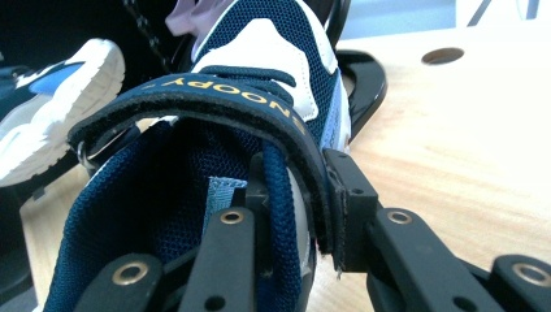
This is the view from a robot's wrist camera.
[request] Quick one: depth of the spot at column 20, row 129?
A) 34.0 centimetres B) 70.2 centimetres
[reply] A)
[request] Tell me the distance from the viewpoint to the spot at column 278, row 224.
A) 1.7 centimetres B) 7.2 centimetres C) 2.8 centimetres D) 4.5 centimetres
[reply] B)
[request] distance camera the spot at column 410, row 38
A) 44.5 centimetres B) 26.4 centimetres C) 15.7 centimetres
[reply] A)
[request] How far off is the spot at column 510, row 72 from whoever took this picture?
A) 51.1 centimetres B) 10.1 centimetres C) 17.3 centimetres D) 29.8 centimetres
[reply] D)
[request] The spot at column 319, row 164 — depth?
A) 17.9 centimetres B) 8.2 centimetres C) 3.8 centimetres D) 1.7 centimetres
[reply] B)
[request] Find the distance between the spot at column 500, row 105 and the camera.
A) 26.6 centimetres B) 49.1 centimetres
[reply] A)
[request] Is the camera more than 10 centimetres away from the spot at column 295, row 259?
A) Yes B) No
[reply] B)
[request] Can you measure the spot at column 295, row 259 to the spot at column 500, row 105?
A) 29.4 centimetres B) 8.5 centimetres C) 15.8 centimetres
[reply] A)
